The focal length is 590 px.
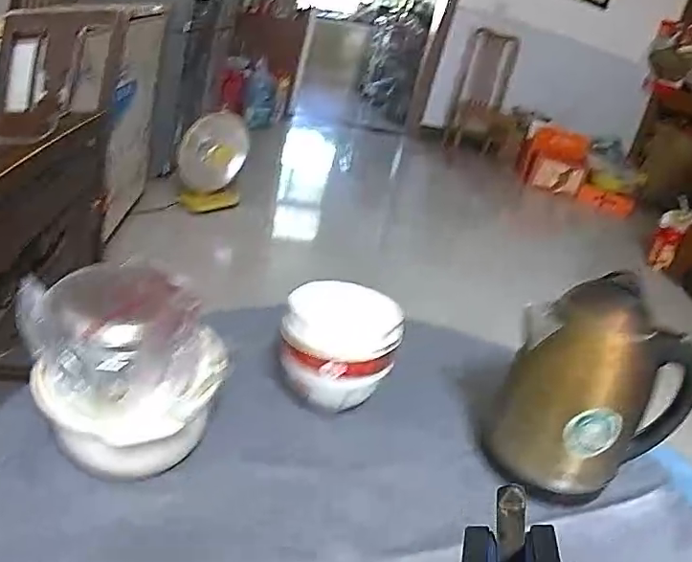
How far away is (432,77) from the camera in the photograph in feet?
14.37

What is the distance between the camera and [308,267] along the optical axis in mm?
2295

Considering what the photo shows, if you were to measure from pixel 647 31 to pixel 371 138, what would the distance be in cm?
241.7

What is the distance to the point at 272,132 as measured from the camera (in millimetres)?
3979

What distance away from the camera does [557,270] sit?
2.72m

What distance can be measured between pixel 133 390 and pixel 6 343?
0.33m

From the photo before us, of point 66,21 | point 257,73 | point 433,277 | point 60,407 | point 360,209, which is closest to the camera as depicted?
point 60,407

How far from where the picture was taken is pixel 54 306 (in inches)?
17.46

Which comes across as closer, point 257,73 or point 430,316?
point 430,316

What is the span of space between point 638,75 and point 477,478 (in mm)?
4746

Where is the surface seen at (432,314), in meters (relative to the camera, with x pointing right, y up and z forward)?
(0.312, -0.121, 2.117)

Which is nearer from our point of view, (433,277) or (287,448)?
(287,448)

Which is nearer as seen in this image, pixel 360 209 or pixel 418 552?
pixel 418 552

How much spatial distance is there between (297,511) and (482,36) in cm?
435.3

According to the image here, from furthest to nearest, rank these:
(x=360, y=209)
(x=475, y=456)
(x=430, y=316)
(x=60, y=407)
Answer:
1. (x=360, y=209)
2. (x=430, y=316)
3. (x=475, y=456)
4. (x=60, y=407)

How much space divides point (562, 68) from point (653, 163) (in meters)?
1.09

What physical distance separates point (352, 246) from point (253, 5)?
250.9cm

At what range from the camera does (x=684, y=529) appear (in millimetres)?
505

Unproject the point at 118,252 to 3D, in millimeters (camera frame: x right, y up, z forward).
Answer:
(-873, 138, 2130)

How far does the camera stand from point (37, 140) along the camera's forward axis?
676mm

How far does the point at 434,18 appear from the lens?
4210mm

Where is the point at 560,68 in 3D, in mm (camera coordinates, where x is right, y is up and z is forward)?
(1586, 1758, 4279)

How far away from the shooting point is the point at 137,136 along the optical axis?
2.32 meters
